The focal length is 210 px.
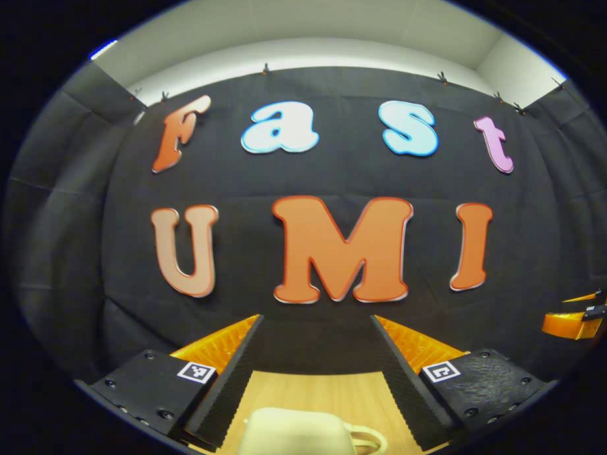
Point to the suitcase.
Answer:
[303, 439]

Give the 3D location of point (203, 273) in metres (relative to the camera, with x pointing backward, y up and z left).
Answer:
(-0.421, -0.113, 0.224)

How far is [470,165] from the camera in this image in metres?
0.33

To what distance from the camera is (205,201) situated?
1.376ft

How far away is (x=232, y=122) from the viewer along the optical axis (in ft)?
1.36

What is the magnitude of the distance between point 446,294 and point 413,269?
4.38 inches

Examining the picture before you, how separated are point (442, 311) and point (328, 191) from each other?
1.240ft

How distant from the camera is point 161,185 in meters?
0.44

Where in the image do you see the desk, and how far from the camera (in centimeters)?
[317, 390], 36.9 centimeters

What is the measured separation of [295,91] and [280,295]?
1.678 ft

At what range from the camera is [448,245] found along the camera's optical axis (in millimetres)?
344

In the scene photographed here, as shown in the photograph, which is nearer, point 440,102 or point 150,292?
point 440,102

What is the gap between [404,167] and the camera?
0.36 meters

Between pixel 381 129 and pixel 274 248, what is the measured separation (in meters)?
0.35

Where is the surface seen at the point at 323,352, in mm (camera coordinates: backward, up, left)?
(-393, -316, -40)

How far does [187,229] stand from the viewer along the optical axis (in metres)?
0.43

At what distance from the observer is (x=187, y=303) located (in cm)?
44.3
